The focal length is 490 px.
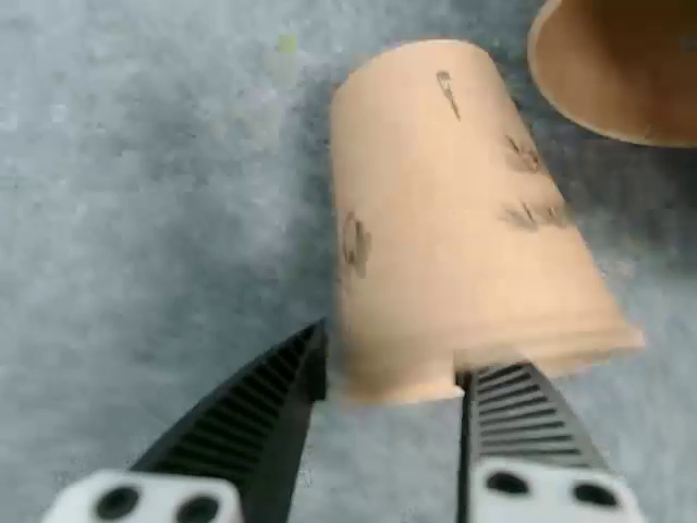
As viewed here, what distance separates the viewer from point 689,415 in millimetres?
128

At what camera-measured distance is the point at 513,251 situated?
106 mm

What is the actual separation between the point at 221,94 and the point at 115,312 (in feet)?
0.29

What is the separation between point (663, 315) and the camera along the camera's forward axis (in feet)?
0.44

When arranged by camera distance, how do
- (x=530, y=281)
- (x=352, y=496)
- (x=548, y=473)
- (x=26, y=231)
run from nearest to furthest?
(x=548, y=473), (x=530, y=281), (x=352, y=496), (x=26, y=231)

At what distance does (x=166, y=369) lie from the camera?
168mm

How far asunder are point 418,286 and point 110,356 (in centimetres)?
12.3

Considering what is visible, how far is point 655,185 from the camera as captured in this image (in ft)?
0.46

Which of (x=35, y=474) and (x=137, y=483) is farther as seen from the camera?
(x=35, y=474)

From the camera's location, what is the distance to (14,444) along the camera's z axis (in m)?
0.18

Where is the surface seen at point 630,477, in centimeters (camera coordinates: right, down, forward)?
(7.4, 5.6, 12.8)

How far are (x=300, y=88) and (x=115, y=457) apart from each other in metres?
0.14

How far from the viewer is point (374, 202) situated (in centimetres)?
12.2

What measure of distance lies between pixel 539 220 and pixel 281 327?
0.286 ft

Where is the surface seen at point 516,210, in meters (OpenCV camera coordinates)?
(0.038, -0.011, 0.110)

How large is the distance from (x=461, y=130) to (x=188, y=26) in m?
0.12

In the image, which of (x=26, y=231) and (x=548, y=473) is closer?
(x=548, y=473)

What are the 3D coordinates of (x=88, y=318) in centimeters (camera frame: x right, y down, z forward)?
(-9.4, 2.1, 17.9)

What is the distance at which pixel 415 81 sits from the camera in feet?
0.42

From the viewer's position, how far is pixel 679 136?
13.2 cm

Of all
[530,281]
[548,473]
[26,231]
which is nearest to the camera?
[548,473]

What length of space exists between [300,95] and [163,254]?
0.07 meters

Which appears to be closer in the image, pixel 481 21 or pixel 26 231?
pixel 481 21
